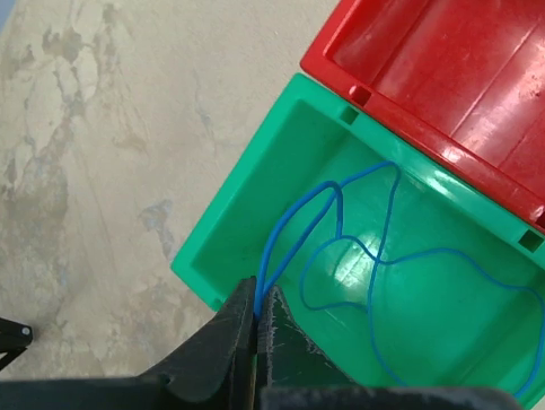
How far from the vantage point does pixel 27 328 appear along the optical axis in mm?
374

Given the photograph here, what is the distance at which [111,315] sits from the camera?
354 mm

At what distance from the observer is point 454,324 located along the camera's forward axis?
0.245 m

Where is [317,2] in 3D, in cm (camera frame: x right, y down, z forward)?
(2.9, -13.0, 28.5)

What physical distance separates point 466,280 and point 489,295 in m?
0.014

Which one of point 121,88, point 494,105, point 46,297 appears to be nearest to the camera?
point 494,105

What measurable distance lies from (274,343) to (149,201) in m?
0.269

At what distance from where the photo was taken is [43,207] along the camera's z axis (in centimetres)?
38.7

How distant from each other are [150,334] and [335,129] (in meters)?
0.211

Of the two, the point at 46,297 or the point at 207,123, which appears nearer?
the point at 207,123

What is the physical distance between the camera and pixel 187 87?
12.81 inches

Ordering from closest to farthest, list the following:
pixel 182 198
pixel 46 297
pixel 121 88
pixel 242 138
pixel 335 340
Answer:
1. pixel 335 340
2. pixel 242 138
3. pixel 182 198
4. pixel 121 88
5. pixel 46 297

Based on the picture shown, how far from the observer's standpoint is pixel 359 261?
0.268 meters

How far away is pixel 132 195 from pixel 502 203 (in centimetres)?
26.7

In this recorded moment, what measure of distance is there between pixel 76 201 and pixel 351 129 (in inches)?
10.58

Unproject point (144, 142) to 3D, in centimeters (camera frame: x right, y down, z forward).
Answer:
(-9.8, -4.8, 34.2)

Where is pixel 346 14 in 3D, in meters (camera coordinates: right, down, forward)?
(0.033, -0.084, 0.193)

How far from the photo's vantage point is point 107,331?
1.165 ft

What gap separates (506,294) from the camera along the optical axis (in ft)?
0.770

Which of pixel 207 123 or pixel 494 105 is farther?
pixel 207 123

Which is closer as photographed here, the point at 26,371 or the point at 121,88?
the point at 121,88

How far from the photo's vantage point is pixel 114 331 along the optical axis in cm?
35.2

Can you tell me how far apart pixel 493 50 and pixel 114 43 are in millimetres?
277
